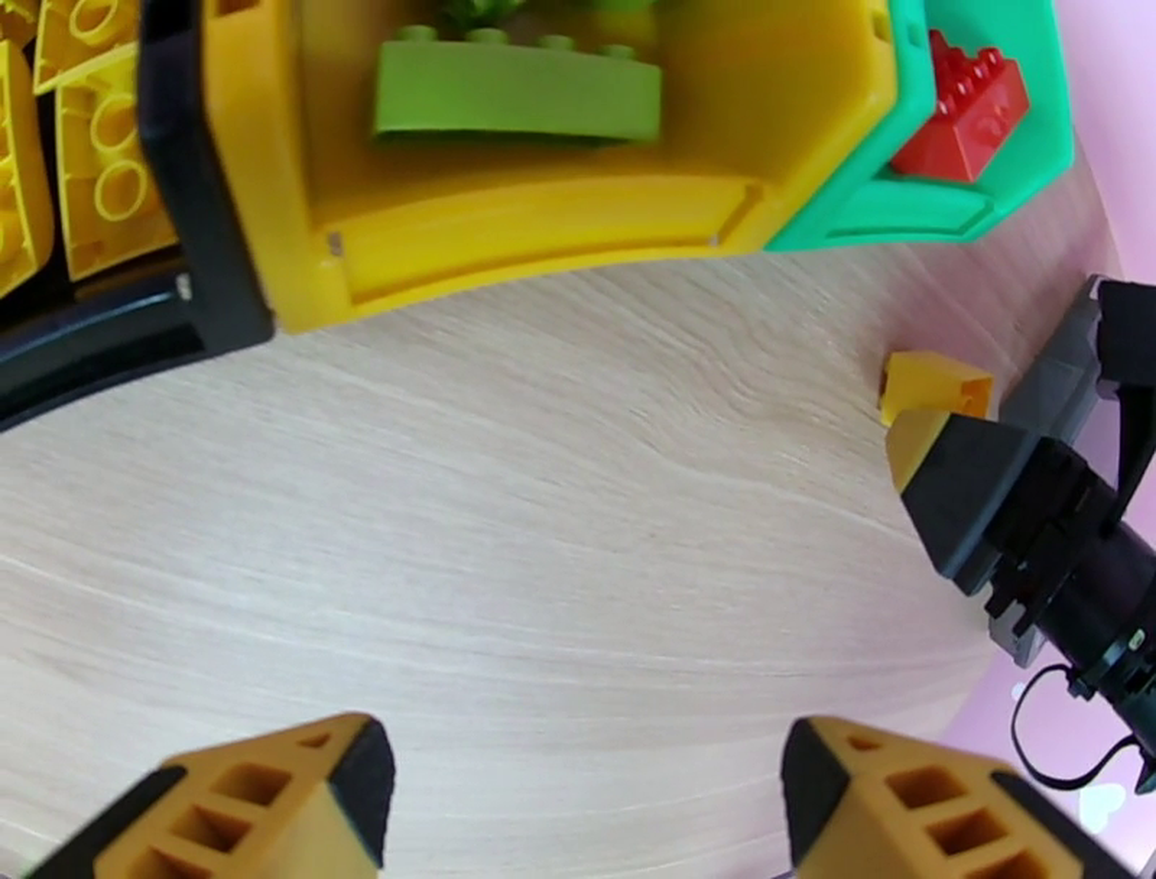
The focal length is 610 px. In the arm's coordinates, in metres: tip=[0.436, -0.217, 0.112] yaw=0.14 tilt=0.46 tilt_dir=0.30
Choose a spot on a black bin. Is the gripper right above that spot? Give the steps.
Black bin: pixel (203, 217)
Spot straight below the gripper: (435, 493)
Gap right in the image ≈ -0.045 m
Gap up in the image ≈ 0.083 m
Image right, in the arm's axes = (cos(yaw), sin(yaw)) = (cos(0.14), sin(0.14)) = (0.990, 0.140)
Image up, in the arm's axes = (-sin(yaw), cos(yaw)) = (-0.140, 0.990)
Move = gap right * image right + gap up * image up = -0.045 * (0.990, 0.140) + 0.083 * (-0.140, 0.990) = (-0.056, 0.076) m
Goal = tip + move = (0.436, -0.217) + (-0.056, 0.076) = (0.380, -0.141) m
Length of the move = sqrt((-0.056)^2 + 0.076^2) = 0.094 m
Lined up (within 0.02 m)? 0.094 >= 0.02, so no
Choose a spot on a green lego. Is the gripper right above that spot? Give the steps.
Green lego: pixel (513, 94)
Spot straight below the gripper: (435, 493)
Gap right in the image ≈ 0.014 m
Gap up in the image ≈ 0.104 m
Image right, in the arm's axes = (cos(yaw), sin(yaw)) = (cos(0.14), sin(0.14)) = (0.990, 0.140)
Image up, in the arm's axes = (-sin(yaw), cos(yaw)) = (-0.140, 0.990)
Move = gap right * image right + gap up * image up = 0.014 * (0.990, 0.140) + 0.104 * (-0.140, 0.990) = (-0.001, 0.105) m
Goal = tip + move = (0.436, -0.217) + (-0.001, 0.105) = (0.435, -0.112) m
Length of the move = sqrt((-0.001)^2 + 0.105^2) = 0.105 m
Lined up (within 0.02 m)? 0.105 >= 0.02, so no
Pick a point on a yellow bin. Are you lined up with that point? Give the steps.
Yellow bin: pixel (535, 239)
Spot straight below the gripper: (435, 493)
Gap right in the image ≈ 0.017 m
Gap up in the image ≈ 0.072 m
Image right, in the arm's axes = (cos(yaw), sin(yaw)) = (cos(0.14), sin(0.14)) = (0.990, 0.140)
Image up, in the arm's axes = (-sin(yaw), cos(yaw)) = (-0.140, 0.990)
Move = gap right * image right + gap up * image up = 0.017 * (0.990, 0.140) + 0.072 * (-0.140, 0.990) = (0.007, 0.074) m
Goal = tip + move = (0.436, -0.217) + (0.007, 0.074) = (0.443, -0.143) m
Length of the move = sqrt(0.007^2 + 0.074^2) = 0.074 m
Lined up (within 0.02 m)? 0.074 >= 0.02, so no
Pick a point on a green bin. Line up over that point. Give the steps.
Green bin: pixel (880, 217)
Spot straight below the gripper: (435, 493)
Gap right in the image ≈ 0.124 m
Gap up in the image ≈ 0.083 m
Image right, in the arm's axes = (cos(yaw), sin(yaw)) = (cos(0.14), sin(0.14)) = (0.990, 0.140)
Image up, in the arm's axes = (-sin(yaw), cos(yaw)) = (-0.140, 0.990)
Move = gap right * image right + gap up * image up = 0.124 * (0.990, 0.140) + 0.083 * (-0.140, 0.990) = (0.111, 0.100) m
Goal = tip + move = (0.436, -0.217) + (0.111, 0.100) = (0.547, -0.117) m
Length of the move = sqrt(0.111^2 + 0.100^2) = 0.149 m
Already lined up (within 0.02 m)? 0.149 >= 0.02, so no
